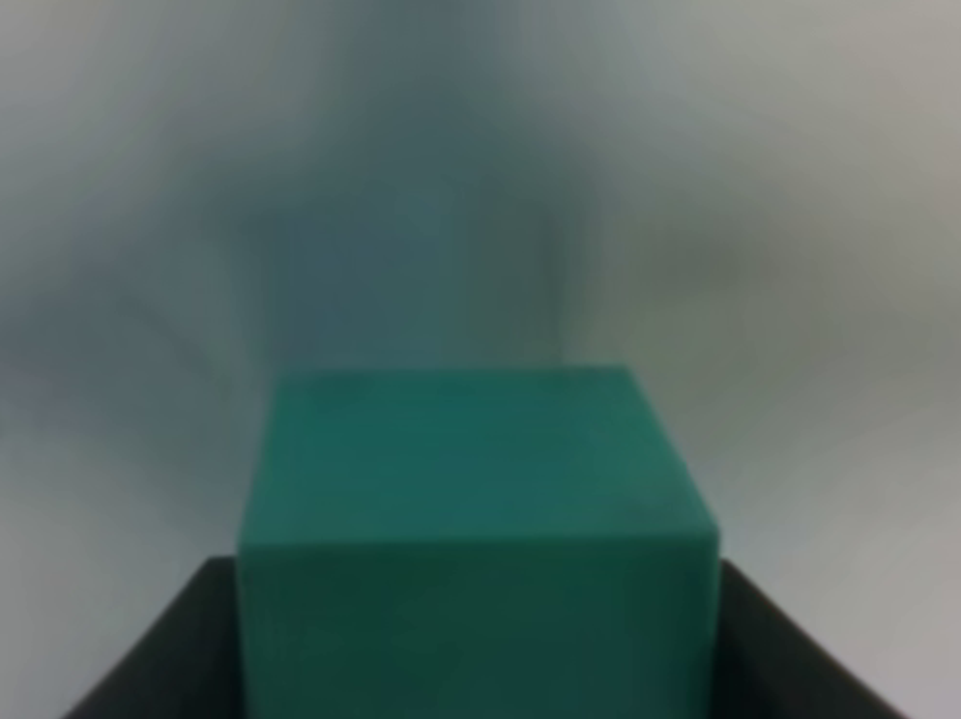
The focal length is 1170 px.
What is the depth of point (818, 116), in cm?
14.1
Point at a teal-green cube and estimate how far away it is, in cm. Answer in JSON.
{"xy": [480, 553], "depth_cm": 10.0}
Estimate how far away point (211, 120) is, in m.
0.136
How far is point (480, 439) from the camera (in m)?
0.123
